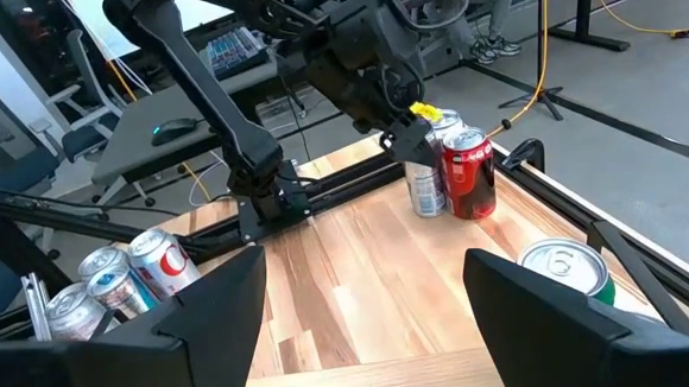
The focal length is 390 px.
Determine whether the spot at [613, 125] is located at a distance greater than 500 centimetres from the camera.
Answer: No
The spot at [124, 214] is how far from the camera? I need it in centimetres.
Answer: Around 267.8 centimetres.
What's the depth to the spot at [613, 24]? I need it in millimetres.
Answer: Around 3112 millimetres.
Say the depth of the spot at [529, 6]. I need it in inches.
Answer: Roughly 141.9 inches.
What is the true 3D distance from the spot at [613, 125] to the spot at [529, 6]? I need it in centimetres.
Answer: It's about 206.9 centimetres.
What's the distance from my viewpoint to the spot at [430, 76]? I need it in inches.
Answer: The camera is 130.7 inches from the spot at [430, 76].
